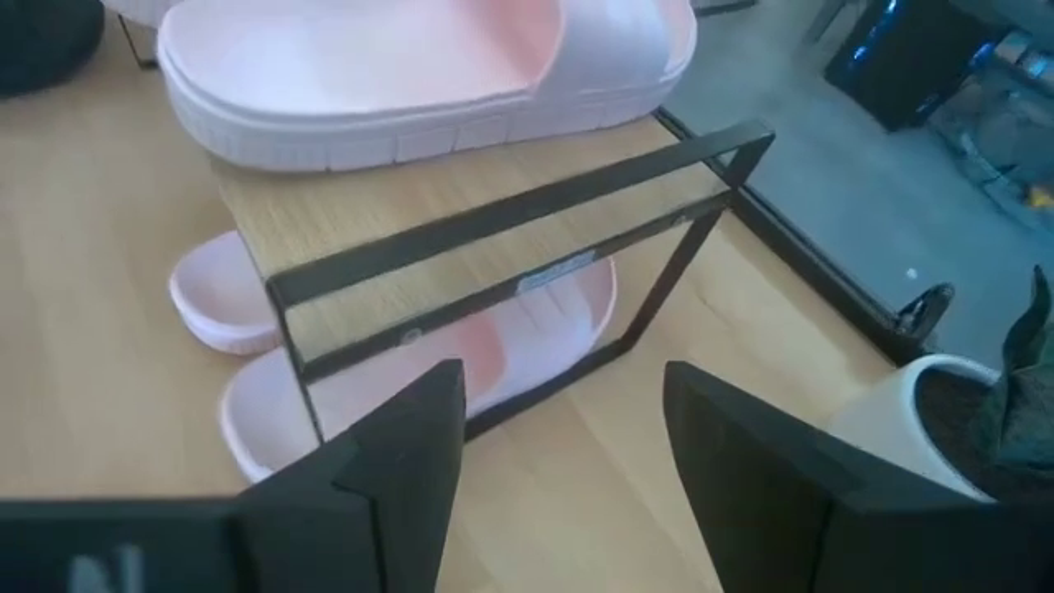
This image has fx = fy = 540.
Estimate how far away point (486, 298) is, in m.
0.172
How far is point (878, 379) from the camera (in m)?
0.390
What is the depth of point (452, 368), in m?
0.099
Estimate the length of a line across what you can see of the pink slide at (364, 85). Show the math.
Physical span ≈ 19.6 cm
Edge pixels: (168, 85), (672, 85)
Span in the image = 672 - 168 = 504 px
